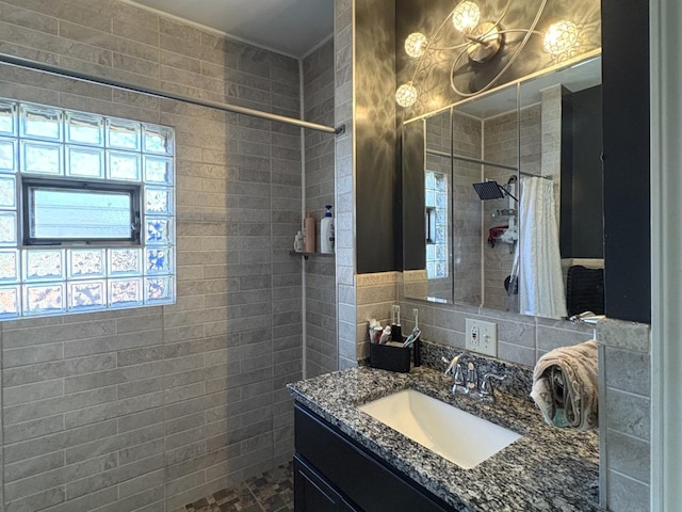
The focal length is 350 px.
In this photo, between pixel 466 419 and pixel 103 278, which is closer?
pixel 466 419

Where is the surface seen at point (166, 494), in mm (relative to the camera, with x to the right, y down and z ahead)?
(-954, 1303, 1932)

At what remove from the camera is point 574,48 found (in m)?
1.10

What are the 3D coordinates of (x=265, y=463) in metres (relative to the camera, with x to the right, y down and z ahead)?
(-0.48, 1.33, 2.26)

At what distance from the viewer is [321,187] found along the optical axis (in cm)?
226

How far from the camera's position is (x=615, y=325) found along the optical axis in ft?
2.29

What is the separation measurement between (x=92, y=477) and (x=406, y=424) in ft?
5.30

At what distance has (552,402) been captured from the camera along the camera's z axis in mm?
778

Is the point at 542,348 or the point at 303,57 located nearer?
the point at 542,348

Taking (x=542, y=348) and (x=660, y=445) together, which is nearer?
(x=660, y=445)

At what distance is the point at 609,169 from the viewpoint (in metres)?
0.72

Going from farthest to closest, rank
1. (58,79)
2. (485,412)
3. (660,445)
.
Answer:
(58,79) > (485,412) > (660,445)

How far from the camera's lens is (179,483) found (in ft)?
6.46

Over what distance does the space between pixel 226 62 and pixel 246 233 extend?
101cm

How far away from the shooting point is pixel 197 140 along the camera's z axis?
202 centimetres

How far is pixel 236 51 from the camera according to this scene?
2.12m

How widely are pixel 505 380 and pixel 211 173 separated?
71.7 inches

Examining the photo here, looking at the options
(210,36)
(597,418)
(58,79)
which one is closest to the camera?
(597,418)

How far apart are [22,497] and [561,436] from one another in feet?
7.34

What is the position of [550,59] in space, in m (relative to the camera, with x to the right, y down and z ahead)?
(0.69, -0.65, 1.16)

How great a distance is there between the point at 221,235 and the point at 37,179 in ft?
2.85

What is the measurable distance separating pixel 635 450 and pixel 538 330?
0.54 metres

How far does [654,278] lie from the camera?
546mm
